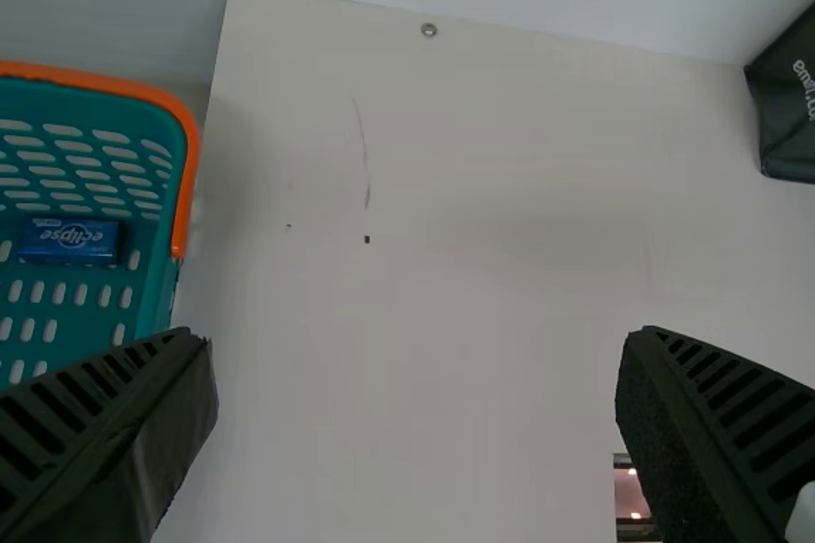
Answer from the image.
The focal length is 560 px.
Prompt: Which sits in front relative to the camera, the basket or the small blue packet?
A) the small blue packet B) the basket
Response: B

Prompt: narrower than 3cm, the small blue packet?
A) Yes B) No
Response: B

